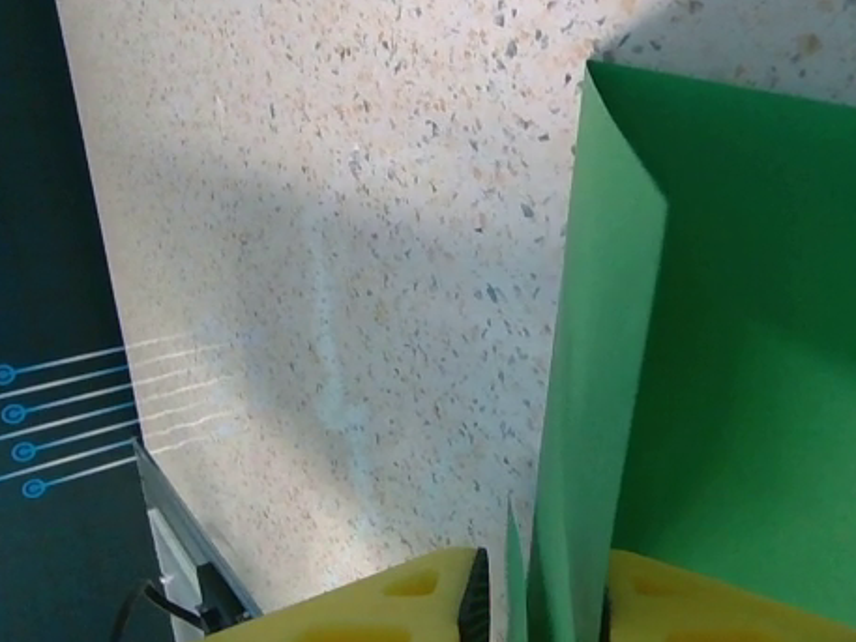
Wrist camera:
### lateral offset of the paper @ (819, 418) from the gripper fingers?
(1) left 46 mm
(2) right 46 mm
2

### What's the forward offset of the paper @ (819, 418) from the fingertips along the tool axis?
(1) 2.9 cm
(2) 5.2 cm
1

